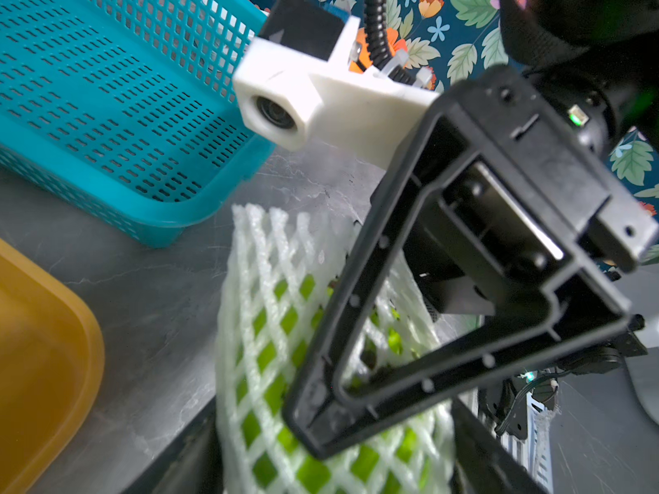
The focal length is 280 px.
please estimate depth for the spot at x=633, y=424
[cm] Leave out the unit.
47.1
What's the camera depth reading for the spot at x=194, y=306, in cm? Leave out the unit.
23.5
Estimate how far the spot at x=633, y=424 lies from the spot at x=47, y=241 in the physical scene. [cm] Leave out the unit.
85.2
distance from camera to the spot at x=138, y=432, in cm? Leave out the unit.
18.3
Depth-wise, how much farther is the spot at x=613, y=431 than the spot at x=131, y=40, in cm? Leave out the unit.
10.5
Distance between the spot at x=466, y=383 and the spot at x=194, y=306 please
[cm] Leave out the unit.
22.7
